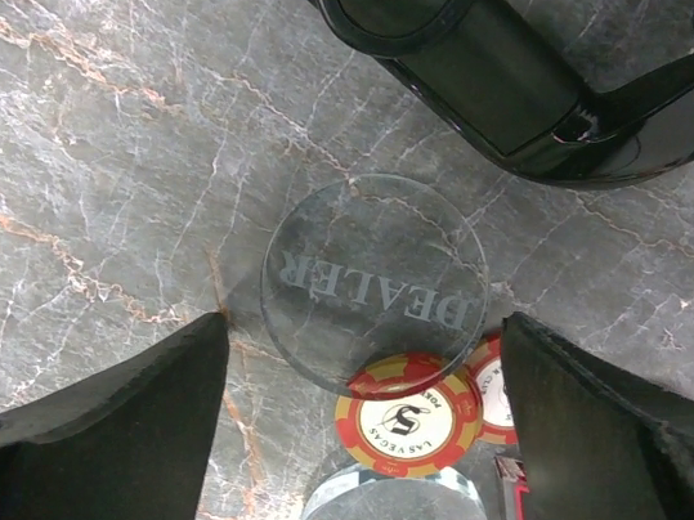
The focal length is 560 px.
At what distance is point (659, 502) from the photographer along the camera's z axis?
6.7 cm

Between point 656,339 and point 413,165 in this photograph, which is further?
point 656,339

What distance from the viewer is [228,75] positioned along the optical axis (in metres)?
0.130

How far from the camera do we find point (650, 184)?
142 millimetres

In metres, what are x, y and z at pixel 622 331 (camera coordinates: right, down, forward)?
(0.081, 0.021, 0.159)

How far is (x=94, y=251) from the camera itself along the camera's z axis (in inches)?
5.78

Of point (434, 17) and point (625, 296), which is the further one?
point (625, 296)

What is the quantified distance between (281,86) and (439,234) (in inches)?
2.14

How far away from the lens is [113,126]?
0.441ft

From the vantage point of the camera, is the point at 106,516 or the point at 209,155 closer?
the point at 106,516

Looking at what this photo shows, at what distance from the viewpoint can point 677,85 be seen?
0.099m

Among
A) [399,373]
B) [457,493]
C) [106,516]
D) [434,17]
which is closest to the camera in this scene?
[106,516]

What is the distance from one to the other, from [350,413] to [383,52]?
98 mm

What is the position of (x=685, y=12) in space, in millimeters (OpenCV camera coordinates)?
(79, -58, 126)

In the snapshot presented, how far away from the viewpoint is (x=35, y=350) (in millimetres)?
158

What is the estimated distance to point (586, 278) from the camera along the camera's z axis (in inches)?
5.99

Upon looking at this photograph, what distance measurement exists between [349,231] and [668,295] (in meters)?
0.093

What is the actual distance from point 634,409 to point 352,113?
0.089 metres

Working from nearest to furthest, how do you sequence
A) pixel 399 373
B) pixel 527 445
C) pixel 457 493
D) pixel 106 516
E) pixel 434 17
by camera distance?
pixel 106 516 < pixel 434 17 < pixel 527 445 < pixel 399 373 < pixel 457 493

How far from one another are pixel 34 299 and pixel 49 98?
2.13 inches

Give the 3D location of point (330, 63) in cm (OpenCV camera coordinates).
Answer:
(-0.4, -4.6, 13.0)

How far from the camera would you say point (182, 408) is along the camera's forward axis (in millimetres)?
112

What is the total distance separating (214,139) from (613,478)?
4.31 inches
